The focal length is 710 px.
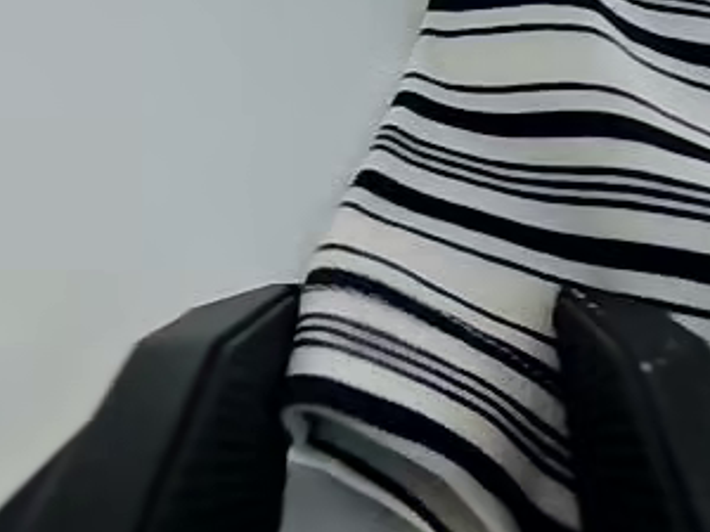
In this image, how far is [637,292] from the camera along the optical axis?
0.309ft

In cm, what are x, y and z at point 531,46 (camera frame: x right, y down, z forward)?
(2.9, -3.6, 11.4)

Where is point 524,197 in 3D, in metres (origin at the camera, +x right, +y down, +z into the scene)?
(0.025, -0.010, 0.103)

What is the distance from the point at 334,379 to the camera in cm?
8.3

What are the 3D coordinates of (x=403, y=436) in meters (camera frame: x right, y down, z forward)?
(0.006, 0.020, 0.084)

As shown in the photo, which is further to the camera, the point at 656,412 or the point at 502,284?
the point at 502,284

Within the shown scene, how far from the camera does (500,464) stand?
0.084m

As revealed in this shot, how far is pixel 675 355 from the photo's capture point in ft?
0.220

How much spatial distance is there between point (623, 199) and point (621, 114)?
14mm

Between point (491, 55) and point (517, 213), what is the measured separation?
3.0cm

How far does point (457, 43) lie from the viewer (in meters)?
0.119

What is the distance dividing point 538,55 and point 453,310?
4.7 centimetres

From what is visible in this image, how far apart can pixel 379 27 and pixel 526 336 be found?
0.066m

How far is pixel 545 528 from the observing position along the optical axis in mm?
82

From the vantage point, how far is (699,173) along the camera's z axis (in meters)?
0.098

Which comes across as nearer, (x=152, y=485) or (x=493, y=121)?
(x=152, y=485)

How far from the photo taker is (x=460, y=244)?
10.1 cm

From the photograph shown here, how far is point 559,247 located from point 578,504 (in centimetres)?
3.8

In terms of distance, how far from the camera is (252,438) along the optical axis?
0.076 meters

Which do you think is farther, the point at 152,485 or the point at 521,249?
the point at 521,249
